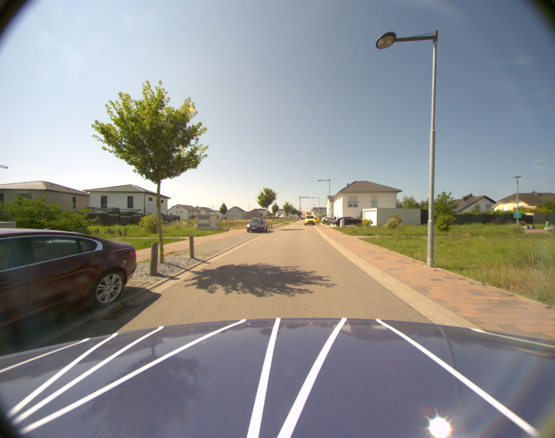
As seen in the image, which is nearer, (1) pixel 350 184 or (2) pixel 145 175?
(2) pixel 145 175

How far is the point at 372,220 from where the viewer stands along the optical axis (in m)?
23.6

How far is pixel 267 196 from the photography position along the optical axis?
79.2ft

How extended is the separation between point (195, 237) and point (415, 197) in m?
83.8

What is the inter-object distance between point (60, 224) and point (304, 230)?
722 inches

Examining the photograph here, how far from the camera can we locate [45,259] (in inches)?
129

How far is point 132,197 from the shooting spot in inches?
1421

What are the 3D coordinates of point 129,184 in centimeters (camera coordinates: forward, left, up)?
(3933, 3010, 740)

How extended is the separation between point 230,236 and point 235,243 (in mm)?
4027

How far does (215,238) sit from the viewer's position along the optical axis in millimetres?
14943

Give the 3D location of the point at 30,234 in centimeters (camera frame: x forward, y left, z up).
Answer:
(727, 925, -48)

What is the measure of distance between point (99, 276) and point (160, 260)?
2.96 m

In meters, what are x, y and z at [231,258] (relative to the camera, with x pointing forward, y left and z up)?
(8.13, 1.98, -1.58)

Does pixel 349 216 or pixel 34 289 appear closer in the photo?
pixel 34 289

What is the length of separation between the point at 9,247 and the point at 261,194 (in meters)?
22.4

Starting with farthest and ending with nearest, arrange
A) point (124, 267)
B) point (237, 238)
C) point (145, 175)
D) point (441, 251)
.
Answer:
point (237, 238), point (441, 251), point (145, 175), point (124, 267)

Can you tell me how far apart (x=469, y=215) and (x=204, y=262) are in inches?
1521

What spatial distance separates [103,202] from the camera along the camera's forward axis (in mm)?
35382

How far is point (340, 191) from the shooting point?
33.7 metres

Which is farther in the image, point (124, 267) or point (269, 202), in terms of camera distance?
point (269, 202)

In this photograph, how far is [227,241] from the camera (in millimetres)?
13460

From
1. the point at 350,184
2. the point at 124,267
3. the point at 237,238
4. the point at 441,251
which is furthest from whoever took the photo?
the point at 350,184

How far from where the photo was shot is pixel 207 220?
67.2 ft
